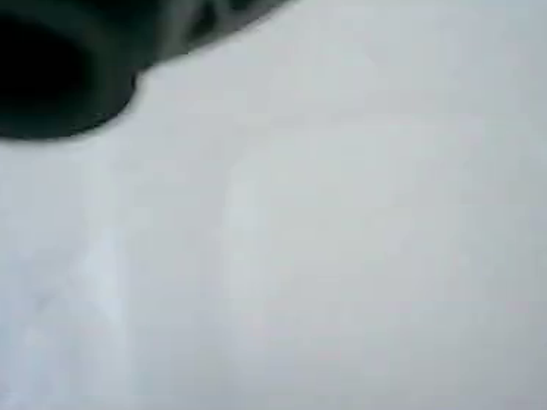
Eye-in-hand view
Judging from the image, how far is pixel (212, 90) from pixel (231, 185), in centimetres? 3.0 centimetres.
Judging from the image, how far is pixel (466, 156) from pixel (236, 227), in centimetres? 7.6 centimetres.
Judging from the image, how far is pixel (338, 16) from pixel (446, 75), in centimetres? 3.7 centimetres.
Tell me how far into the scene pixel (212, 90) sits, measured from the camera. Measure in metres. 0.206 metres.
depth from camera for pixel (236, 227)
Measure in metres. 0.214 metres.
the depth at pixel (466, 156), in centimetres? 20.5 centimetres.
